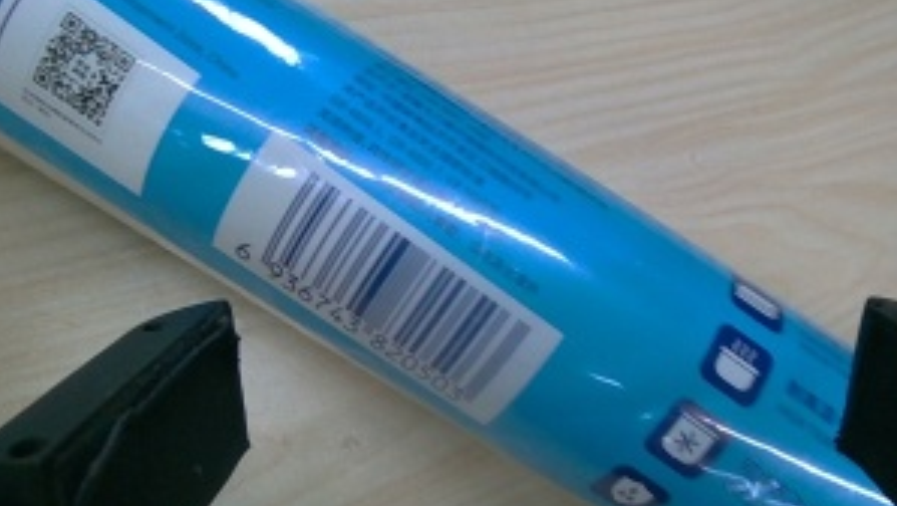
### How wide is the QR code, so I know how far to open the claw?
0.015 metres

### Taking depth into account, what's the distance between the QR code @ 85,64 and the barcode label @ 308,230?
0.050 metres

